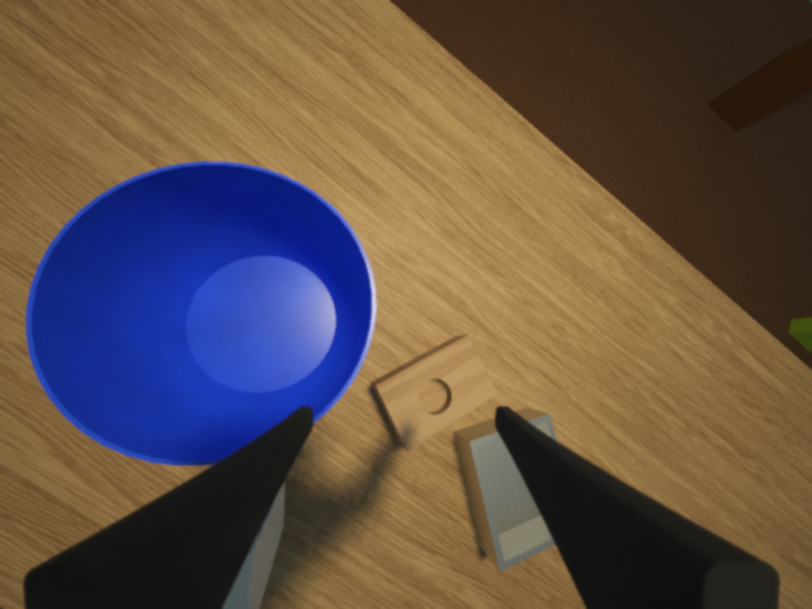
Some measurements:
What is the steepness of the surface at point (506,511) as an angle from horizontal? ~0°
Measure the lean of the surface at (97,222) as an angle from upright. ~0°
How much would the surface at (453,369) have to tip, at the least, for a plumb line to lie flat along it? ~90°
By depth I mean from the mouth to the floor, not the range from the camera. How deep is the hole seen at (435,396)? ~0.013 meters
